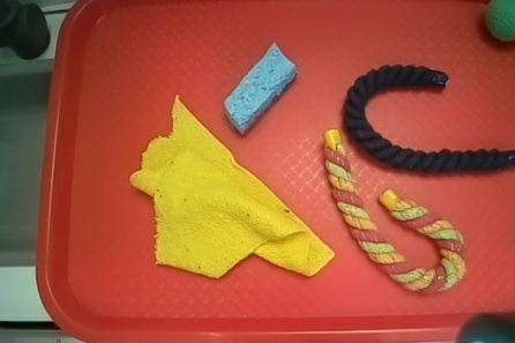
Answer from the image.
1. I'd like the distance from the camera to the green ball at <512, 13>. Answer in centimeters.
28.0 centimeters
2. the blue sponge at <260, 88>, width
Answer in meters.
0.030 meters
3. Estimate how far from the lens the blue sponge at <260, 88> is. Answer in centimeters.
28.6 centimeters
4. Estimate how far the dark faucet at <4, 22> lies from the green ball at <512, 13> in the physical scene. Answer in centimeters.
39.6 centimeters
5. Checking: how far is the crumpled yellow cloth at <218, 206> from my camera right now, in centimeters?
27.0 centimeters
